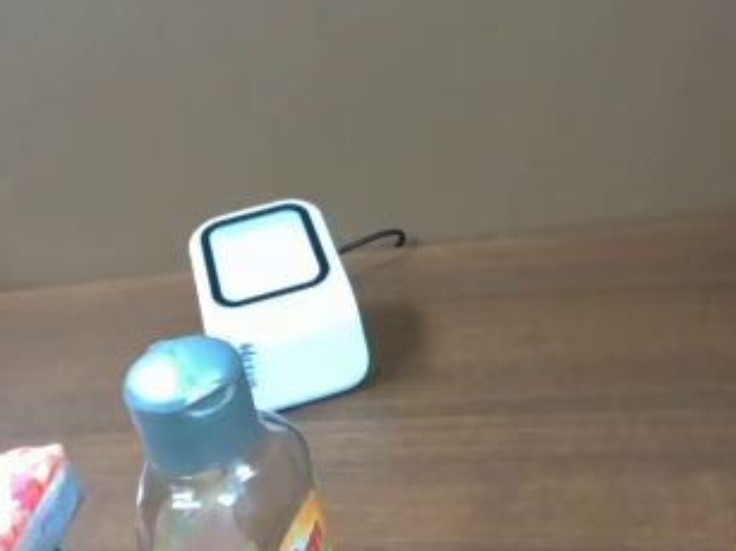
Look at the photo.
1. Tell me the distance from the camera to pixel (x=432, y=465). I need it in m.
0.396
2. Looking at this photo, what's the depth of pixel (x=634, y=449)? I need it in m.
0.379
3. Which of pixel (x=646, y=362) and pixel (x=257, y=425) is at the front, depth-wise?
pixel (x=257, y=425)
4. Do you think pixel (x=173, y=286) or pixel (x=444, y=410) is closer to the camera?
pixel (x=444, y=410)
5. Depth to pixel (x=99, y=511), please. I need it in m.
0.411
